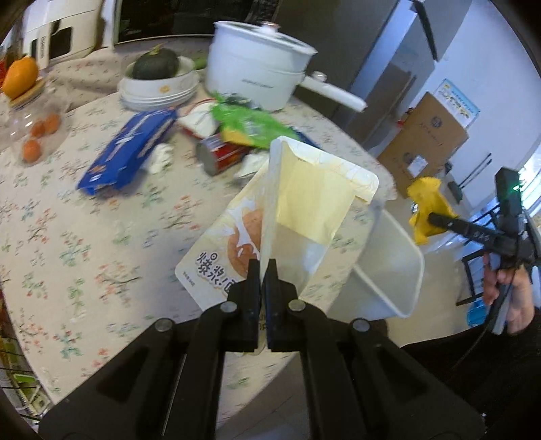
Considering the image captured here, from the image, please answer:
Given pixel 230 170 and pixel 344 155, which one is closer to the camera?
pixel 230 170

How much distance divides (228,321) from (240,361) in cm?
14.6

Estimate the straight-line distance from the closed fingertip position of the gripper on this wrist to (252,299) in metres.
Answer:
0.047

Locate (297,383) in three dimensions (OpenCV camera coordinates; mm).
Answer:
(96, 456, 412)

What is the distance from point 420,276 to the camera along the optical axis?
38.7 cm

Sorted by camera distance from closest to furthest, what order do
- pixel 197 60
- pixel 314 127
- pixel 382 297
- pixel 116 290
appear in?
1. pixel 116 290
2. pixel 382 297
3. pixel 197 60
4. pixel 314 127

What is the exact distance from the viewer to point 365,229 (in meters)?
0.326

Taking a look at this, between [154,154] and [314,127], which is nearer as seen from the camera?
[154,154]

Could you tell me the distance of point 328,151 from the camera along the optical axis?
43.0cm

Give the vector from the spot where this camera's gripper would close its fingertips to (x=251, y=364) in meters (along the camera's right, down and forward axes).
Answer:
(-0.011, 0.118, 0.039)

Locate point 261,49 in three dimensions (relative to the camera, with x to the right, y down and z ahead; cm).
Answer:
(0.0, -29.9, 29.5)

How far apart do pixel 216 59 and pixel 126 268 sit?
16.11 inches

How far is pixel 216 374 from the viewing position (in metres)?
0.045

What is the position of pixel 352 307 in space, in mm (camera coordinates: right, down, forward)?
(209, 219, 414)

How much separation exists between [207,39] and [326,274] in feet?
2.100

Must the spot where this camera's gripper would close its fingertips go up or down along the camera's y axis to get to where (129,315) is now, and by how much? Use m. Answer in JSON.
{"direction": "down", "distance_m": 0.068}

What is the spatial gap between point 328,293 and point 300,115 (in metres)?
0.436

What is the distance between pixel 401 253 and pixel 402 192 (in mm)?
814

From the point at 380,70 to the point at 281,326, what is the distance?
68.5 cm

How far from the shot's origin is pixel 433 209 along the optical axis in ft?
0.716

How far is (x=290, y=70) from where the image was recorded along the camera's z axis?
0.346m

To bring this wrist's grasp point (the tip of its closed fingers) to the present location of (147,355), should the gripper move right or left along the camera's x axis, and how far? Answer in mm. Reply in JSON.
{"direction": "left", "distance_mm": 39}

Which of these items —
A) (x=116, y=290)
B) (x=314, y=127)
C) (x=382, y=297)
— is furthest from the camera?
(x=314, y=127)

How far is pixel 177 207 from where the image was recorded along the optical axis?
246 mm

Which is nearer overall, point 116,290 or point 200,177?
point 116,290

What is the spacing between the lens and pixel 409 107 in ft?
3.228

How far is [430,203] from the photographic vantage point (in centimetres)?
22.1
